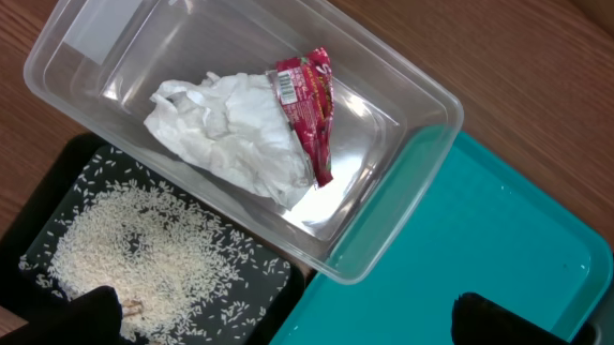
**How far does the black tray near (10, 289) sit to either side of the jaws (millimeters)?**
left by 288 millimeters

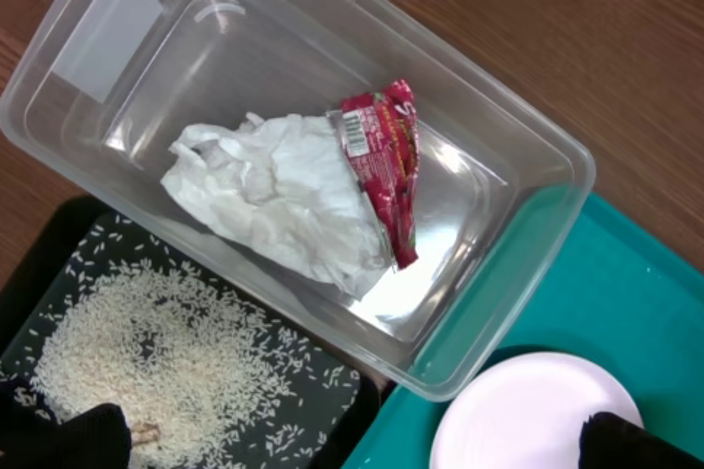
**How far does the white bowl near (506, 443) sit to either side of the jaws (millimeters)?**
right by 127 millimeters

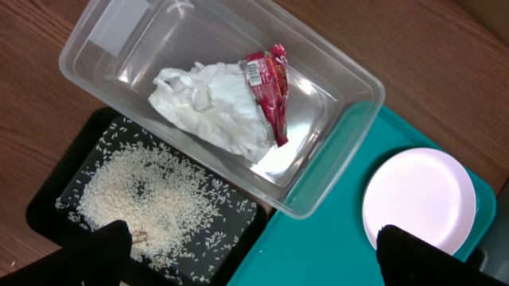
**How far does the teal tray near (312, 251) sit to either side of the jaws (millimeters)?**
right by 88 millimeters

